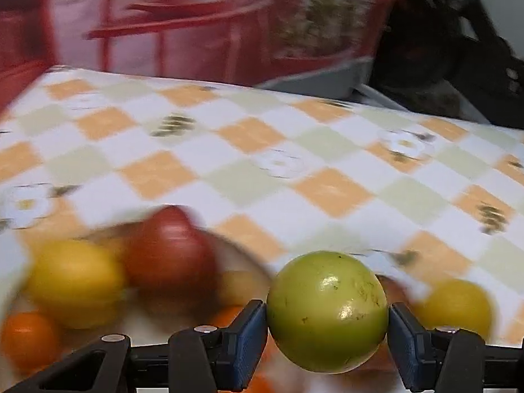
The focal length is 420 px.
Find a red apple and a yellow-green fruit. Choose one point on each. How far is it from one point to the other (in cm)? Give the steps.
Red apple: pixel (170, 250), depth ≈ 22.3 cm
Yellow-green fruit: pixel (327, 318), depth ≈ 13.0 cm
Offset in the image plane ≈ 8.8 cm
Depth offset = 22.3 - 13.0 = 9.3 cm
Distance = sqrt(offset in the image plane^2 + depth offset^2) = sqrt(8.8^2 + 9.3^2) = 12.8 cm
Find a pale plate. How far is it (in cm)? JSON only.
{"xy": [243, 253], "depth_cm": 27.2}
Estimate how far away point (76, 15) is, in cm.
58.6
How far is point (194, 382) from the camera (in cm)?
7.7
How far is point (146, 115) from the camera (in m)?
0.410
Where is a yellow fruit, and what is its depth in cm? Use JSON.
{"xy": [74, 280], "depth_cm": 19.9}
